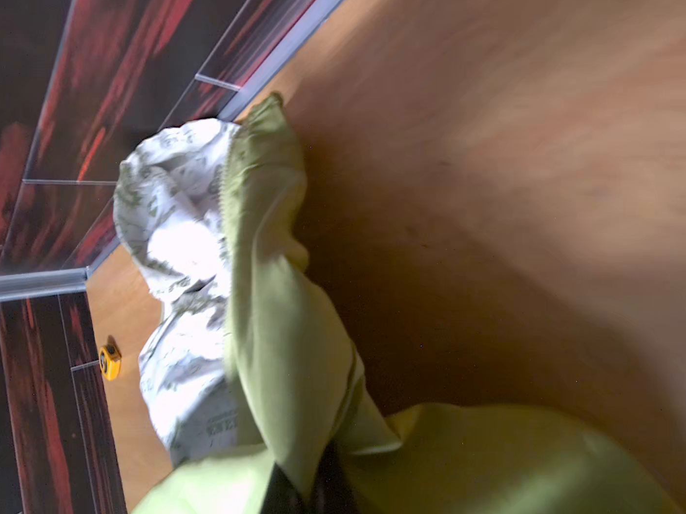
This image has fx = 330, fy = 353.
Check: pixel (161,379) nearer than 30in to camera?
yep
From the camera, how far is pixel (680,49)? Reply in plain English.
The camera is 6.6in from pixel (680,49).
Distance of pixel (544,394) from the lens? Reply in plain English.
Its depth is about 8.1in.
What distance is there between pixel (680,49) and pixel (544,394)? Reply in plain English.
~6.7in
